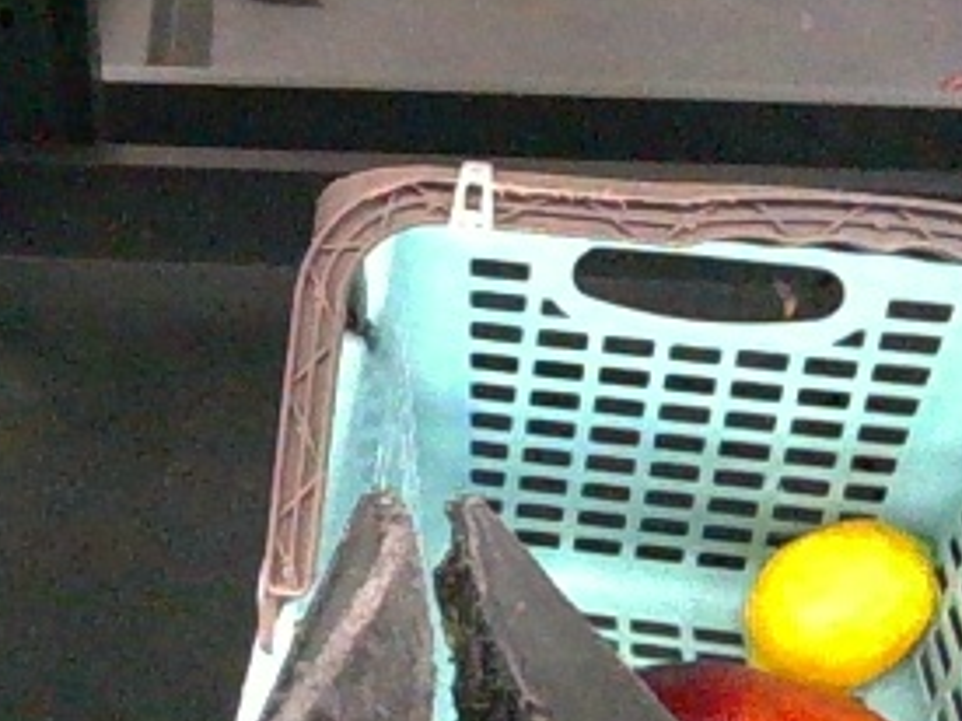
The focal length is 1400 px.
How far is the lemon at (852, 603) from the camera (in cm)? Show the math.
Physical size ≈ 7.5 cm
Endpoints: (746, 603), (939, 603)
Size in pixels = 939 - 746 = 193 px
Depth = focal length * physical size / size in pixels = 1400 * 7.5 / 193 = 54.4 cm
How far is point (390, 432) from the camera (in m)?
0.515
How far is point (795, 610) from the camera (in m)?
0.564
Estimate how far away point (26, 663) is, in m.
0.611
